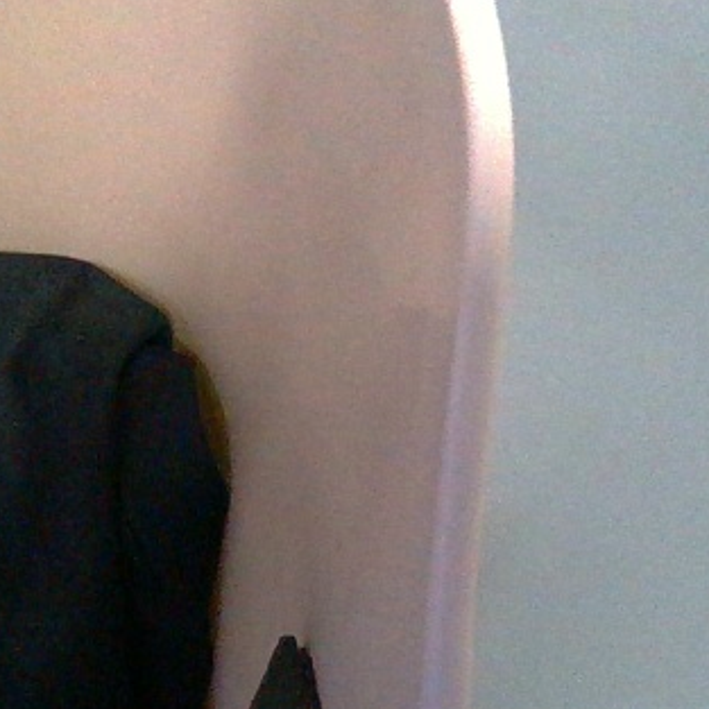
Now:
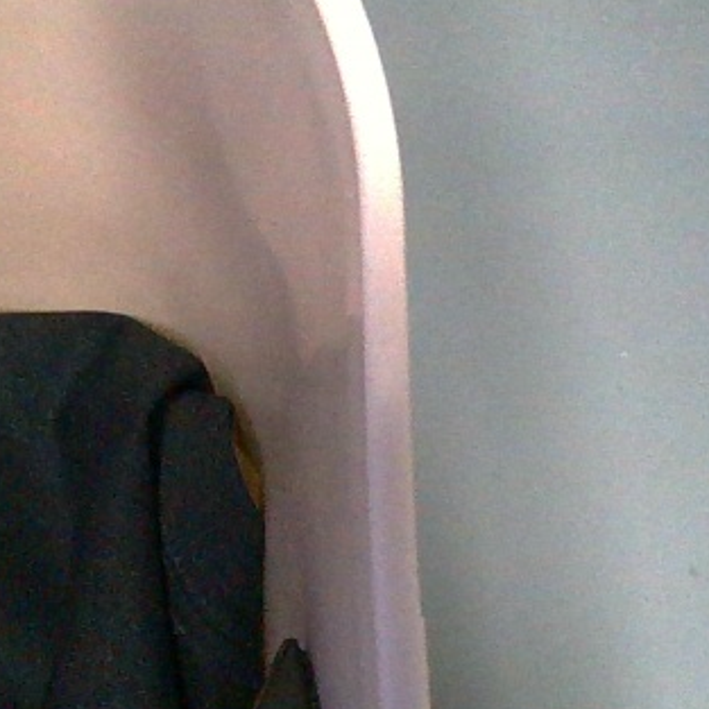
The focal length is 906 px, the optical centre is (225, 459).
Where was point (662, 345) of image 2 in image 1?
[543, 166]
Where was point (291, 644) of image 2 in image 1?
on the gripper
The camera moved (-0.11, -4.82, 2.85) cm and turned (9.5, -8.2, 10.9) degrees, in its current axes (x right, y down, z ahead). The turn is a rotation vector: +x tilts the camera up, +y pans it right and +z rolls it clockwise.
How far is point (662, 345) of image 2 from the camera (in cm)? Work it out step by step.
In image 1: (543, 166)
Lens distortion: small
Without the rotation = (543, 166) rotated by (-9.5, 8.2, -10.9) degrees = (629, 245)
Disparity in y = 245 - 345 = -100 px
Pixels from centre = 245 - 459 = -214 px
Depth = (focal length · move down - pixels from centre · move ahead) / disparity = (906 · (-4.82) - (-214) · 2.85) / (-100) = (-4366.92 - (-609.9)) / (-100) = -3757.02 / (-100) = 37.6 cm
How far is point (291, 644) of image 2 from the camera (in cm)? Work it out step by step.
In image 1: it moves with the camera, so can't triangulate
Depth by eye ≈ 9.4 cm
